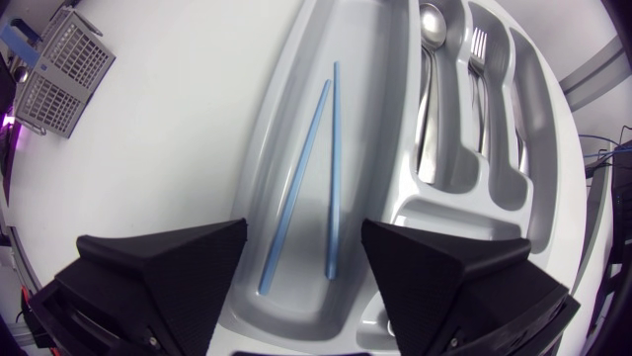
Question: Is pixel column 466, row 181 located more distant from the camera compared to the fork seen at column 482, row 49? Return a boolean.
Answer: False

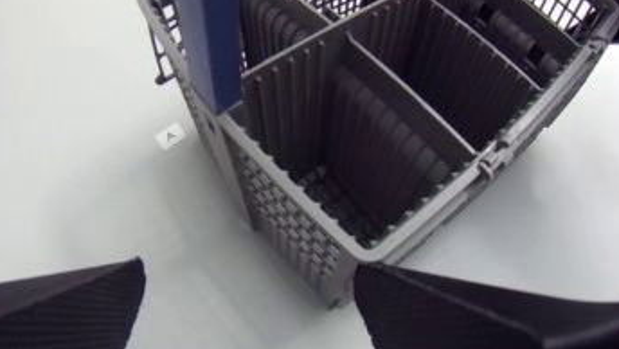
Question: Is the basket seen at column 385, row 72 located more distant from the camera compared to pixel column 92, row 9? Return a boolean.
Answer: False

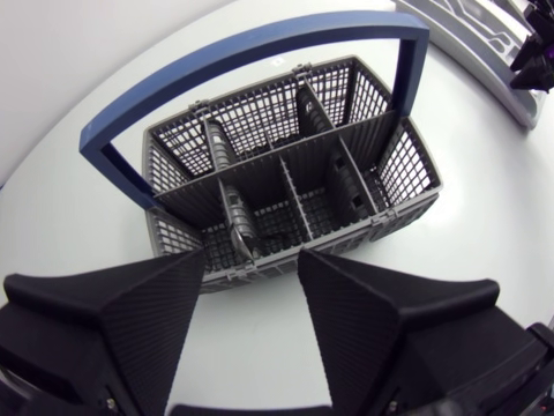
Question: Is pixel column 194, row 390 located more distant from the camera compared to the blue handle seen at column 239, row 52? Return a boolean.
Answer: True

